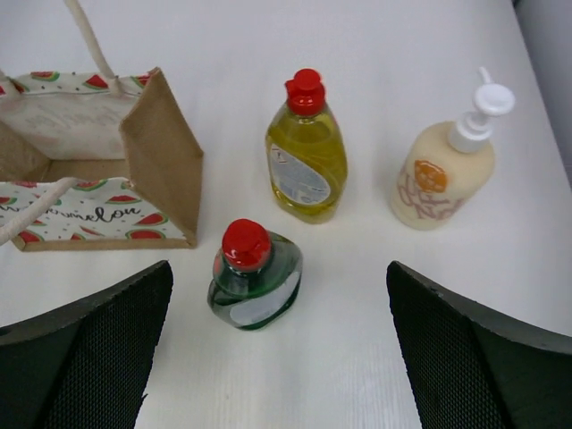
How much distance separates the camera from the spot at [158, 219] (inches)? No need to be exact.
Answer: It's 14 inches away.
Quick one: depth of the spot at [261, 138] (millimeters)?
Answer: Maybe 482 millimeters.
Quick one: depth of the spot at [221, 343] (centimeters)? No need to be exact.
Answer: Close to 38 centimeters.
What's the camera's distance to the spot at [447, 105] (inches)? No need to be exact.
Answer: It's about 19 inches away.
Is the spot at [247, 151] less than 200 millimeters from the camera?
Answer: no
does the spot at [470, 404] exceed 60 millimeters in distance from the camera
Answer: yes
